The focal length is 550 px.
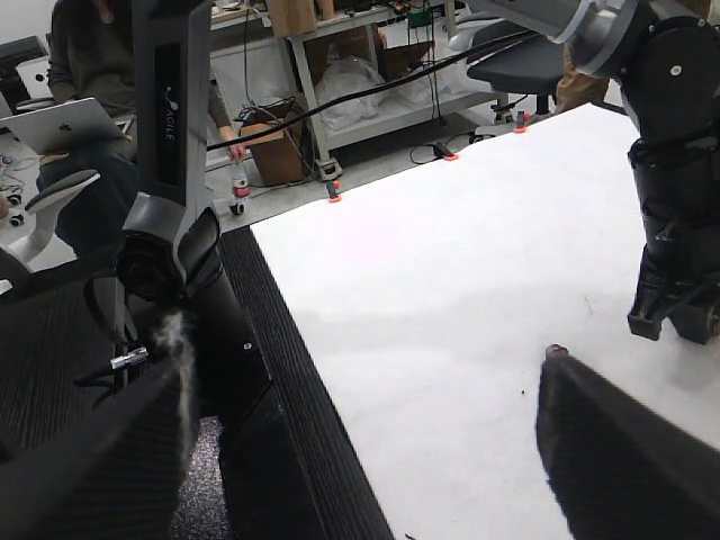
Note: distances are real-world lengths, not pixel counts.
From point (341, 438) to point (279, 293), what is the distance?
24.3cm

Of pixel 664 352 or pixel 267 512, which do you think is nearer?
pixel 267 512

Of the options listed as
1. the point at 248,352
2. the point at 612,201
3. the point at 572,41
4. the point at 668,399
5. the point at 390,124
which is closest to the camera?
the point at 572,41

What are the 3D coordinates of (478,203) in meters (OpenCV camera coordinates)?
(0.157, -0.060, 0.771)

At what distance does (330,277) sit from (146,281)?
0.25m

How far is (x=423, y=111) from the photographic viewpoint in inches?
119.15

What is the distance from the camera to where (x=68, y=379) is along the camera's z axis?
0.58 m

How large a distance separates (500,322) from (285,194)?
222.4cm

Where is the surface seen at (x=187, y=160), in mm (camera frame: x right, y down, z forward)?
(-136, -66, 430)

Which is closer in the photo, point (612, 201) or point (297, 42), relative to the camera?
point (612, 201)

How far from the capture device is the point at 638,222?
0.66m

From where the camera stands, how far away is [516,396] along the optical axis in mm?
475

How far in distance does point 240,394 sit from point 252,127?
7.739 ft

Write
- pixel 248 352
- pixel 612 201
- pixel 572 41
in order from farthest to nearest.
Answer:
1. pixel 612 201
2. pixel 248 352
3. pixel 572 41

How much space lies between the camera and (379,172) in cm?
275.1

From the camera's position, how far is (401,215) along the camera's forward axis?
0.78m

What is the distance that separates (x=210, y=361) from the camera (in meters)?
0.55

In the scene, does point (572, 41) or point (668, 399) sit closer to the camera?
point (572, 41)

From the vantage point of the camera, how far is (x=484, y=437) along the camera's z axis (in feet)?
1.46

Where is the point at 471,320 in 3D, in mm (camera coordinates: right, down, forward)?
(109, 74, 567)

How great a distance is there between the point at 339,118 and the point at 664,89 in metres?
2.60

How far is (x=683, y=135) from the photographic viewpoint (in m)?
0.38

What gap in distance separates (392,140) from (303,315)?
8.411 ft
